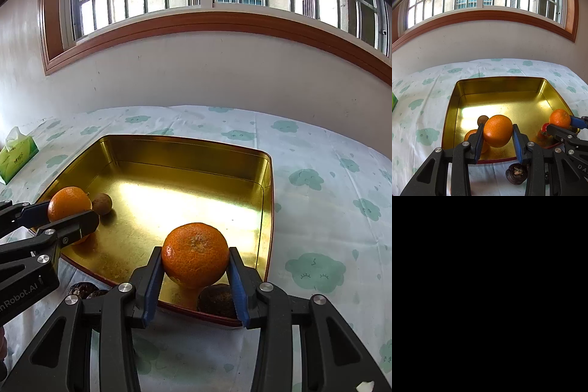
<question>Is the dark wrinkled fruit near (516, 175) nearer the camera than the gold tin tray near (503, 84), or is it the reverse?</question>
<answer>The dark wrinkled fruit, it seems.</answer>
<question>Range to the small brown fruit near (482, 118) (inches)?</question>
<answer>6.4 inches or so.</answer>
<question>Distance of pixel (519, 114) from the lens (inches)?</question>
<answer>Roughly 7.8 inches from the viewpoint.</answer>
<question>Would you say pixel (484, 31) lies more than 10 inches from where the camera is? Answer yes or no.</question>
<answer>yes</answer>
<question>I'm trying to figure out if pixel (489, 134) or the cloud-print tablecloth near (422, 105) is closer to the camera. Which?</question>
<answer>The nearer one is pixel (489, 134).</answer>
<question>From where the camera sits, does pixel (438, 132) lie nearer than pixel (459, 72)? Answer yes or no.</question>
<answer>yes</answer>
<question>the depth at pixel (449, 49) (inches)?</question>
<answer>18.7 inches.</answer>
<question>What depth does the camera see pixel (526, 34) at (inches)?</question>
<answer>Depth: 17.7 inches.</answer>
